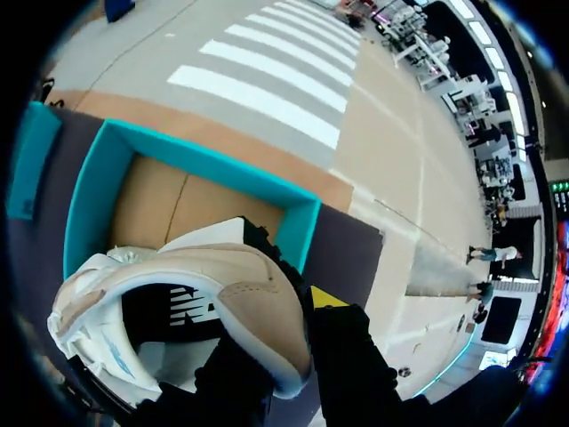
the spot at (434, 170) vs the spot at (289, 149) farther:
spot at (434, 170)
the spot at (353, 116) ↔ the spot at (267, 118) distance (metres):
0.85
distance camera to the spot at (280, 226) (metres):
0.37
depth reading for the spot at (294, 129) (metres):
1.26
